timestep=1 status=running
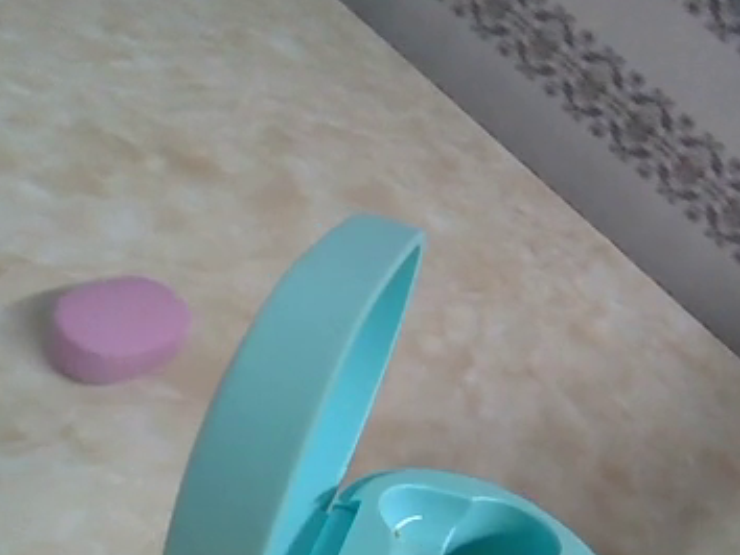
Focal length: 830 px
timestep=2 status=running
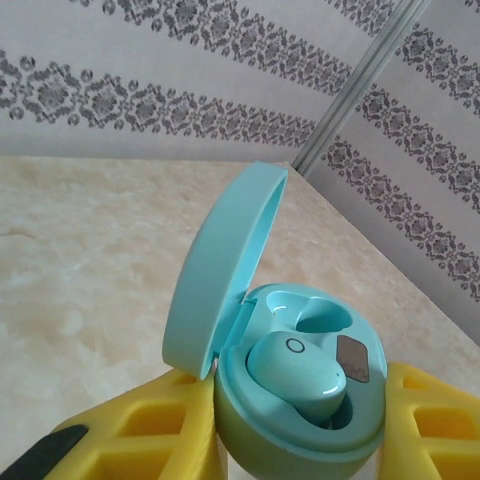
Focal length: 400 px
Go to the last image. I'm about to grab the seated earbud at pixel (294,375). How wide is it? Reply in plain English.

Probably around 1.3 centimetres.

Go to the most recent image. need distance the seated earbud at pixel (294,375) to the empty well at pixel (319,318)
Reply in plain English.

About 3.9 centimetres apart.

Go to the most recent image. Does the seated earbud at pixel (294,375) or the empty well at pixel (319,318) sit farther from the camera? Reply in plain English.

The empty well, I'd say.

